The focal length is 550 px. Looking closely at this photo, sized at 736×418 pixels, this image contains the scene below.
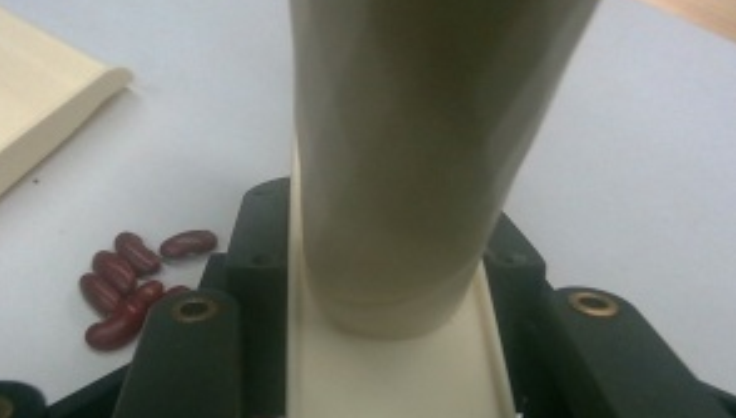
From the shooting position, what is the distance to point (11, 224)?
15.0 cm

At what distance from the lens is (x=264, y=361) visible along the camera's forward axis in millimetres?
80

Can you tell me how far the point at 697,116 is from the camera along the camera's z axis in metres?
0.244

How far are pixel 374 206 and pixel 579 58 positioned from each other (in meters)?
0.220

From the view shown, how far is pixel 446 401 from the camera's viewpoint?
72mm

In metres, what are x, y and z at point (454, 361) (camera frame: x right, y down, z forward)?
(0.012, 0.021, 0.075)

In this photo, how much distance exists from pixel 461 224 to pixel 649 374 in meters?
0.027

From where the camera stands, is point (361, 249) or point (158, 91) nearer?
point (361, 249)

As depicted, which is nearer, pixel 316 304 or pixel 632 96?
pixel 316 304

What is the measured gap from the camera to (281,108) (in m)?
0.198

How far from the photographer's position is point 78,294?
0.470ft

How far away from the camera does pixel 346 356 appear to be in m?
0.075

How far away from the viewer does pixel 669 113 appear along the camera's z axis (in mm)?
241

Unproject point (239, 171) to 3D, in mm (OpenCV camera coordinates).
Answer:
(-43, -12, 178)

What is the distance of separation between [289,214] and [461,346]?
37 millimetres

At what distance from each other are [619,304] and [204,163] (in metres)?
0.136

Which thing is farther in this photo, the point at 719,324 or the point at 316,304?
the point at 719,324

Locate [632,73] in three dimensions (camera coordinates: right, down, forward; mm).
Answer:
(116, -60, 252)

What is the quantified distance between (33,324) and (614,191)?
19.6 centimetres

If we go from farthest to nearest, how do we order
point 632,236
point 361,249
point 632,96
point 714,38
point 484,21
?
point 714,38, point 632,96, point 632,236, point 361,249, point 484,21

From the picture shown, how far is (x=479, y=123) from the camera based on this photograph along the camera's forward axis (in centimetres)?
5.2

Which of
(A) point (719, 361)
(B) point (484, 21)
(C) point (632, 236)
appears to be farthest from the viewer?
(C) point (632, 236)

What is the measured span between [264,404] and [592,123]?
0.192 m
